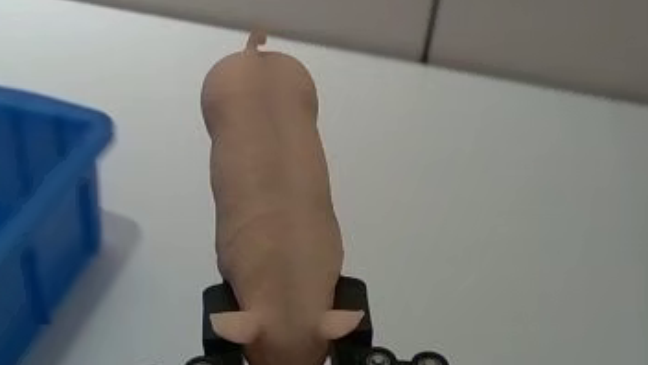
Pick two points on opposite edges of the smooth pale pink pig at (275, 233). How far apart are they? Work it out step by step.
Real size ≈ 2.9 cm
Opposite edges: (215, 245), (338, 222)
Size in the image = √((338 - 215)² + (245 - 222)²) = 125 px
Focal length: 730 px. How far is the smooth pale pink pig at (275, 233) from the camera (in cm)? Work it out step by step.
Depth = focal length · real size / size in the image = 730 · 2.9 / 125 = 16.9 cm
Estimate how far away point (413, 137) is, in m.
0.46
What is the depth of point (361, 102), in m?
0.49
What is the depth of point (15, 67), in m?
0.51
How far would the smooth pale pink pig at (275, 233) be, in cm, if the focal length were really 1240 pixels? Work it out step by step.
Depth = focal length · real size / size in the image = 1240 · 2.9 / 125 = 28.8 cm
